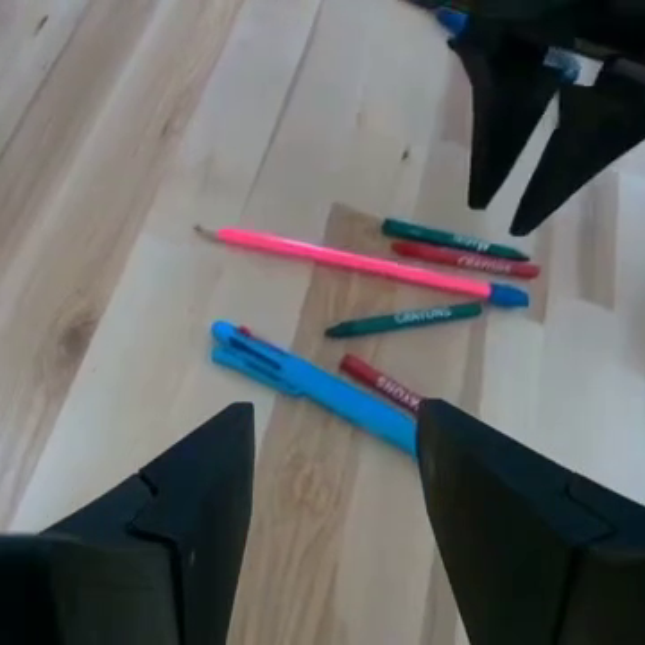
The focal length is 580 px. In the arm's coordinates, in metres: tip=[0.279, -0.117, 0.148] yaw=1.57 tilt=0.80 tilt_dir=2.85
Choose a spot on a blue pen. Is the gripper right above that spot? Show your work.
Blue pen: pixel (253, 357)
Going straight down, the gripper lands at: (208, 512)
Gap right in the image ≈ 0.016 m
Gap up in the image ≈ 0.067 m
Image right, in the arm's axes = (cos(yaw), sin(yaw)) = (cos(1.57), sin(1.57)) = (0.001, 1.000)
Image up, in the arm's axes = (-sin(yaw), cos(yaw)) = (-1.000, 0.001)
Move = gap right · image right + gap up · image up = 0.016 · (0.001, 1.000) + 0.067 · (-1.000, 0.001) = (-0.067, 0.016) m
New position = tip + move = (0.279, -0.117) + (-0.067, 0.016) = (0.212, -0.101) m
Length of the move = √((-0.067)² + 0.016²) = 0.069 m
Lined up (within 0.02 m)? 0.069 ≥ 0.02, so no
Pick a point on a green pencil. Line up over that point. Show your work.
Green pencil: pixel (400, 230)
Going straight down, the gripper lands at: (208, 512)
Gap right in the image ≈ 0.095 m
Gap up in the image ≈ 0.148 m
Image right, in the arm's axes = (cos(yaw), sin(yaw)) = (cos(1.57), sin(1.57)) = (0.001, 1.000)
Image up, in the arm's axes = (-sin(yaw), cos(yaw)) = (-1.000, 0.001)
Move = gap right · image right + gap up · image up = 0.095 · (0.001, 1.000) + 0.148 · (-1.000, 0.001) = (-0.148, 0.095) m
New position = tip + move = (0.279, -0.117) + (-0.148, 0.095) = (0.131, -0.022) m
Length of the move = √((-0.148)² + 0.095²) = 0.176 m
Lined up before moving (within 0.02 m)? 0.176 ≥ 0.02, so no
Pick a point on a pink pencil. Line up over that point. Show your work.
Pink pencil: pixel (500, 294)
Going straight down, the gripper lands at: (208, 512)
Gap right in the image ≈ 0.149 m
Gap up in the image ≈ 0.114 m
Image right, in the arm's axes = (cos(yaw), sin(yaw)) = (cos(1.57), sin(1.57)) = (0.001, 1.000)
Image up, in the arm's axes = (-sin(yaw), cos(yaw)) = (-1.000, 0.001)
Move = gap right · image right + gap up · image up = 0.149 · (0.001, 1.000) + 0.114 · (-1.000, 0.001) = (-0.114, 0.149) m
New position = tip + move = (0.279, -0.117) + (-0.114, 0.149) = (0.165, 0.032) m
Length of the move = √((-0.114)² + 0.149²) = 0.188 m
Lined up before moving (within 0.02 m)? 0.188 ≥ 0.02, so no
